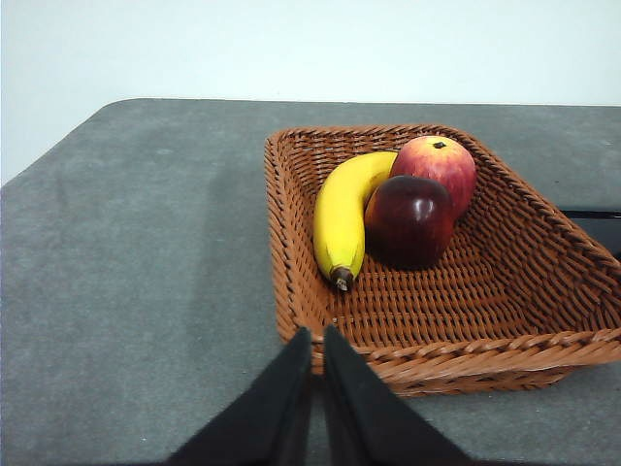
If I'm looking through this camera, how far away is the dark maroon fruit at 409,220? 30.1 cm.
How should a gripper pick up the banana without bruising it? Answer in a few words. Gently, around its middle
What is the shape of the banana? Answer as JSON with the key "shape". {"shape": "long and curved"}
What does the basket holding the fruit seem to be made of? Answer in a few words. Woven wicker or a similar material
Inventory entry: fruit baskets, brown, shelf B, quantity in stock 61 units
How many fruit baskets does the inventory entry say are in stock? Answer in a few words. 61 units
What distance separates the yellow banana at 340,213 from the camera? 31.8 cm.
